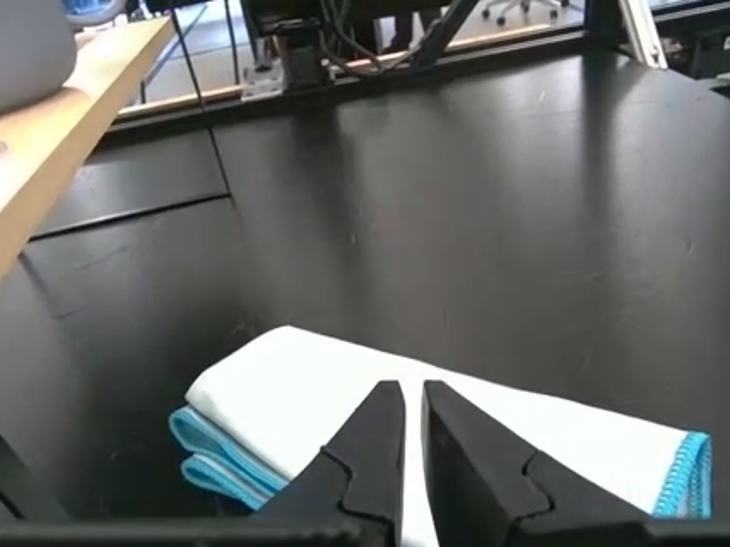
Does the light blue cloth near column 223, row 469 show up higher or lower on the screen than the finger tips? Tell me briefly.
In the image, the light blue cloth near column 223, row 469 appears lower than the finger tips.

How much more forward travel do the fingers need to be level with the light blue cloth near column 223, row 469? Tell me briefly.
9.9 cm or so.

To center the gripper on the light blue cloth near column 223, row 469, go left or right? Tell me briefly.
My answer: left.

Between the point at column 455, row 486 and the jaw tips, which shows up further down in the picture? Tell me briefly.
The point at column 455, row 486 is further down in the picture.

